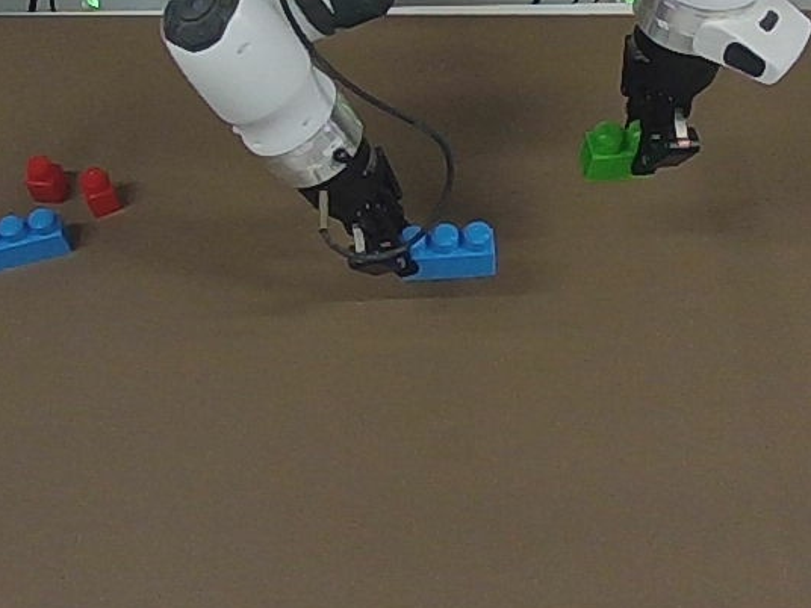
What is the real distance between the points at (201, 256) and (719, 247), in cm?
57.4
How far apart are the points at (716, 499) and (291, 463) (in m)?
0.404
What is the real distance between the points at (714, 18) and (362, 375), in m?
0.496
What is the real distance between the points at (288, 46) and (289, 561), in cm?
46.5
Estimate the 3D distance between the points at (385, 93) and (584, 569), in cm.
60.1
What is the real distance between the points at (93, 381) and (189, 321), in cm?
11.1
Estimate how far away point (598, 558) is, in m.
0.842
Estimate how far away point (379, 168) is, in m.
0.816
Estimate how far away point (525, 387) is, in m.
0.939
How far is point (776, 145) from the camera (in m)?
1.116
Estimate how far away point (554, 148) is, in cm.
111.5
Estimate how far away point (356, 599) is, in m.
0.820
